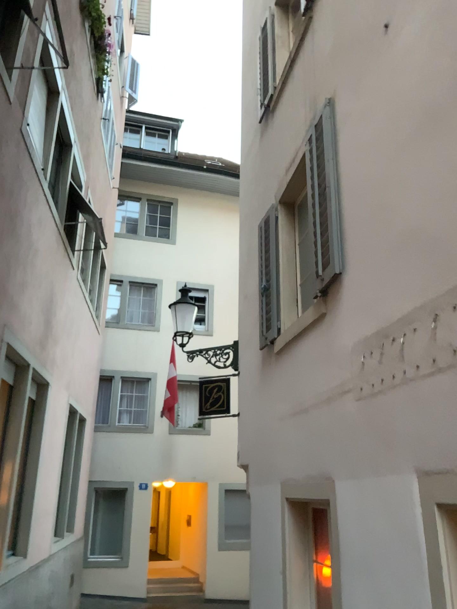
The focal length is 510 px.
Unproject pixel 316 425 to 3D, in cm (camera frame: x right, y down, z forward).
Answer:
(68, 98, 389)

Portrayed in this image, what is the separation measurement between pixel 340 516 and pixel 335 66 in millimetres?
3394

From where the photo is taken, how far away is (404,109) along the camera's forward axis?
9.65ft

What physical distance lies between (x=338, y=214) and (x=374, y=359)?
3.92ft

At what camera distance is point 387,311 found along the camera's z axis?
296cm

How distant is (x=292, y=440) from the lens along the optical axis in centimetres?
441

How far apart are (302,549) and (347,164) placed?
10.7 ft

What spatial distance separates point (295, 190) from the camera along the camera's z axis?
16.3 feet

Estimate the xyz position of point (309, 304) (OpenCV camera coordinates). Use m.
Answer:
(0.69, 0.05, 4.30)

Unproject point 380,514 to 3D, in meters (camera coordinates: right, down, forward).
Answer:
(0.84, 1.19, 2.80)

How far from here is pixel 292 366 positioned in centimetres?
465

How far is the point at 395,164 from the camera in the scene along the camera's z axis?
2990 millimetres

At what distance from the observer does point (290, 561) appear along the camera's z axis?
14.5 ft

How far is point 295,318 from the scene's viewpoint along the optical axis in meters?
4.84

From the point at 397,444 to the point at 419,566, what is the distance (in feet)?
1.87

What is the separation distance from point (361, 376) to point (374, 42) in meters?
2.24

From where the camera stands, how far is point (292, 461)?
4336 millimetres
